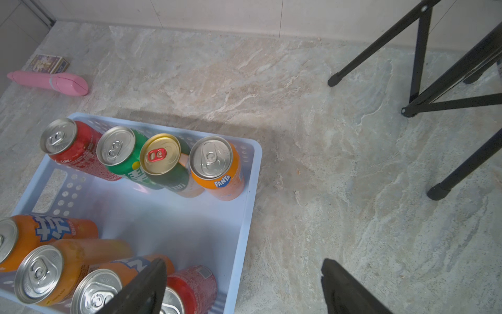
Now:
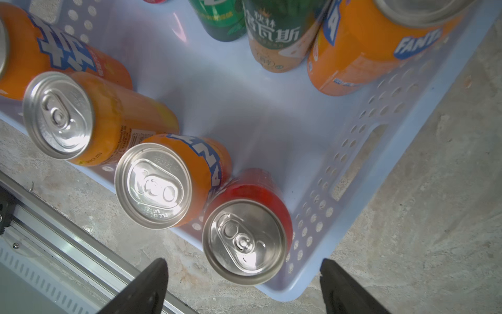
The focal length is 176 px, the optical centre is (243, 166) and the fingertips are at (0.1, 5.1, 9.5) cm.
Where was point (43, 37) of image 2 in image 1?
[39, 226]
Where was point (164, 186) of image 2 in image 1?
[104, 296]
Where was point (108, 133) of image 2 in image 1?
[71, 273]
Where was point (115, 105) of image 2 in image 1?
[79, 253]
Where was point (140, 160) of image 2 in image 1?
[90, 283]
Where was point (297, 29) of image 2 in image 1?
[181, 183]
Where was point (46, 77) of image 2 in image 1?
[36, 250]
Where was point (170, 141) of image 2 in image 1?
[112, 265]
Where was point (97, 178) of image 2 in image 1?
[56, 312]
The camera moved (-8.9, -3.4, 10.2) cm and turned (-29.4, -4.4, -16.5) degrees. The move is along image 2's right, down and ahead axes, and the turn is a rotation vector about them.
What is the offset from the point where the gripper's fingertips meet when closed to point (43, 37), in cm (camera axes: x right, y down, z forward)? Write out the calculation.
Same point in image 1: (39, 226)
Lens distortion: small, but non-square pixels can throw off triangulation
Depth by eye ≈ 13.6 cm
Right of the camera ≈ -15.4 cm
Down from the camera ≈ -9.3 cm
From the fingertips = (right, down, depth) - fingertips = (-15.4, -9.3, 13.6) - (0.1, 5.1, 9.5) = (-15.5, -14.4, 4.1) cm
Between the fingers? no
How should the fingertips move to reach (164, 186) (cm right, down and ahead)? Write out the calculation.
Same point in image 1: (104, 296)
Lens distortion: small
Without the rotation = (104, 296) rotated by (29.4, 4.4, 16.5) degrees = (129, 153)
Parallax in x = 129 - 164 = -35 px
Pixels from centre = 129 - 243 = -114 px
Depth = (focal length × move right - pixels from centre × move ahead) / parallax = (176 × (-8.9) - (-114) × 10.2) / (-35) = (-1566.4 - (-1162.8)) / (-35) = -403.6 / (-35) = 11.5 cm
Right of the camera = (x - centre x) × depth / focal length = (164 - 243) × 11.5 / 176 = -5.2 cm
Down from the camera = (y - centre y) × depth / focal length = (186 - 166) × 11.5 / 176 = 1.3 cm
From the fingertips = (right, down, depth) - fingertips = (-5.2, 1.3, 11.5) - (0.1, 5.1, 9.5) = (-5.3, -3.8, 2.0) cm
Between the fingers? no
